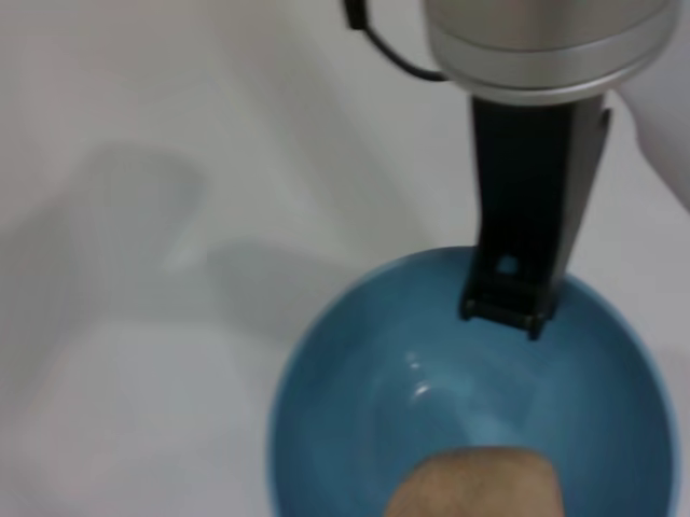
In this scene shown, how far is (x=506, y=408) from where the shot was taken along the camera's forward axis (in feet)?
1.21

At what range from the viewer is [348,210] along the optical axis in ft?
1.47

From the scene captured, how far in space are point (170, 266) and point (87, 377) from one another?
0.266 ft

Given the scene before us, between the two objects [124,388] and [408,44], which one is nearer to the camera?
[124,388]

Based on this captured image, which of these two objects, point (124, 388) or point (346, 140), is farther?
point (346, 140)

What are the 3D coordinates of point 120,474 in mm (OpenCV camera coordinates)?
(-118, 110, 336)

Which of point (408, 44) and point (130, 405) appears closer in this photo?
point (130, 405)

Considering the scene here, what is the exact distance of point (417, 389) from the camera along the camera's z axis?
0.37 meters

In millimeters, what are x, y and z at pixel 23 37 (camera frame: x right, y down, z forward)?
(-237, -161, 475)

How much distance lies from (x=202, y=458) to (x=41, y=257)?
0.507 feet

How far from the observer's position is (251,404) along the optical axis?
367 millimetres

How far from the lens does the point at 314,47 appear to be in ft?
1.73

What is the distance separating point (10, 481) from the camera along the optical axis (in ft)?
1.07

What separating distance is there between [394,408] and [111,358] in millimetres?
160

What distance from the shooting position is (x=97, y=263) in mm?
394

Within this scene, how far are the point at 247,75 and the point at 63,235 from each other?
185 millimetres

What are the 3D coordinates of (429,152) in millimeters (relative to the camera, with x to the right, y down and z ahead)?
(58, -81, 491)

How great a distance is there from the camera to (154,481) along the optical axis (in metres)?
0.34

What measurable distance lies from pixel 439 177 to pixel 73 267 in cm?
25.4

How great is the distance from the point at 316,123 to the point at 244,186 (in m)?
0.08

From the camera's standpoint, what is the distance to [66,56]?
0.47 m
